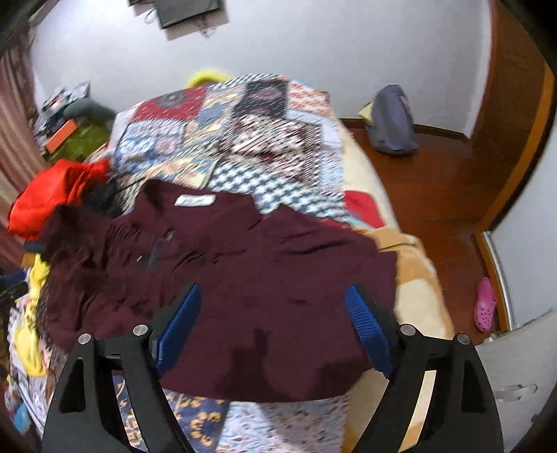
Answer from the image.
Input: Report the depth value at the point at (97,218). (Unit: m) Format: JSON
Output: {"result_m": 0.279}
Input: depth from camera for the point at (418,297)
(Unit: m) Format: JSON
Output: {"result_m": 0.231}
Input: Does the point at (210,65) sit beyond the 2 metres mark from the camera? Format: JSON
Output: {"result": false}
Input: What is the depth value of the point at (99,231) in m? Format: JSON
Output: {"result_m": 0.265}
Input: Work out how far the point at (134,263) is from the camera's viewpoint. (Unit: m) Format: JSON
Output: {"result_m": 0.252}
